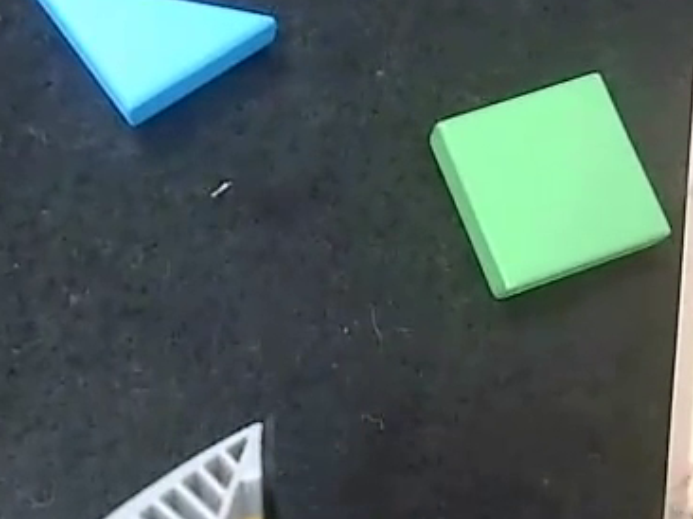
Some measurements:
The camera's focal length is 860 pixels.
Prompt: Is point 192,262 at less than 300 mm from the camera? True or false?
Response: True

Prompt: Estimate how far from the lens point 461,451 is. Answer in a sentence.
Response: Its depth is about 157 mm.

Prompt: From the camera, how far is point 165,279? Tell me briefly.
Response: 160 mm or so.

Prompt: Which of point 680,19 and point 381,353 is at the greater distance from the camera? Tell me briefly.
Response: Looks like point 680,19.

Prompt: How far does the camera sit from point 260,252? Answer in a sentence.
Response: It's 163 mm away.

